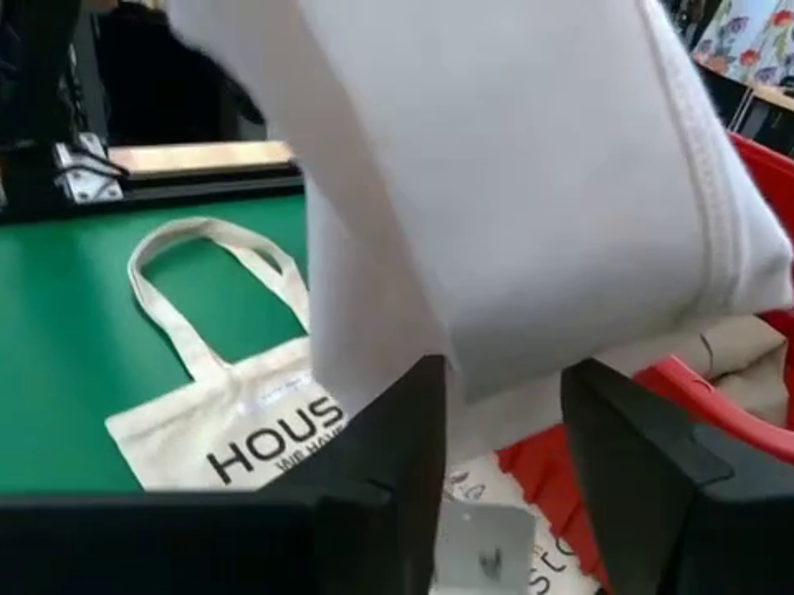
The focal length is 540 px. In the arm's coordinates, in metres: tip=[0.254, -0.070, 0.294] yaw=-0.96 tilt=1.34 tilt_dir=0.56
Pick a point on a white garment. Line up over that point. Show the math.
White garment: pixel (545, 228)
Spot straight below the gripper: (498, 388)
Error right in the picture ≈ 0.001 m
Error up in the picture ≈ 0.009 m
Picture right, in the arm's axes = (cos(yaw), sin(yaw)) = (cos(-0.96), sin(-0.96)) = (0.574, -0.819)
Picture up, in the arm's axes = (-sin(yaw), cos(yaw)) = (0.819, 0.574)
Move = error right × picture right + error up × picture up = 0.001 × (0.574, -0.819) + 0.009 × (0.819, 0.574) = (0.008, 0.004) m
Target = tip + move = (0.254, -0.070) + (0.008, 0.004) = (0.262, -0.066) m
Length of the move = √(0.008² + 0.004²) = 0.009 m
Lined up before moving (within 0.02 m)? 0.009 < 0.02, so yes
